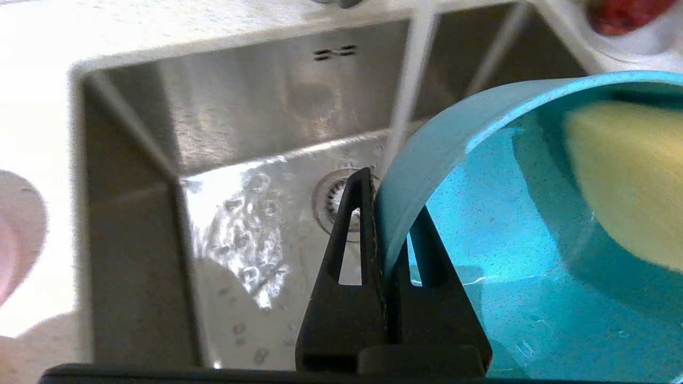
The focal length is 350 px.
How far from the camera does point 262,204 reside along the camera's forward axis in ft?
1.646

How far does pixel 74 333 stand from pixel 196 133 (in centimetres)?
27.8

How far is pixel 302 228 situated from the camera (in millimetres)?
493

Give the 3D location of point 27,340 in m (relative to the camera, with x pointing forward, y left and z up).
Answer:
(0.207, 0.191, -0.087)

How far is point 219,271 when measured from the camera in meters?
0.457

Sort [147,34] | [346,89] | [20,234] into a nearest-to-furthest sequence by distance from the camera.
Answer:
[20,234] → [147,34] → [346,89]

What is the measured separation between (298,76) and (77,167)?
244mm

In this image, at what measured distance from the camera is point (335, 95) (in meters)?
0.462

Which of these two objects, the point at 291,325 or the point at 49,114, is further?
the point at 291,325

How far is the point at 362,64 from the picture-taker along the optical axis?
42.9cm

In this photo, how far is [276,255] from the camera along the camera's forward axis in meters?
0.473

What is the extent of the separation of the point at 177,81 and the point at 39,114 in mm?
122

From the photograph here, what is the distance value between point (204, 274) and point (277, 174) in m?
0.174

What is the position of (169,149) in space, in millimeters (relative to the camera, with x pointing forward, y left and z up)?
(445, 223, 60)

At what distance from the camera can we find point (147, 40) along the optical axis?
329 millimetres

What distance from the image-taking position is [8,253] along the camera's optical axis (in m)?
0.229

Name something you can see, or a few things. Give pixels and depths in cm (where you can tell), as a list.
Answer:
- drain strainer (333, 197)
- pink bowl (6, 260): 22.6 cm
- white fruit dish (649, 41)

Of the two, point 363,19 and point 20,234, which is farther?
point 363,19
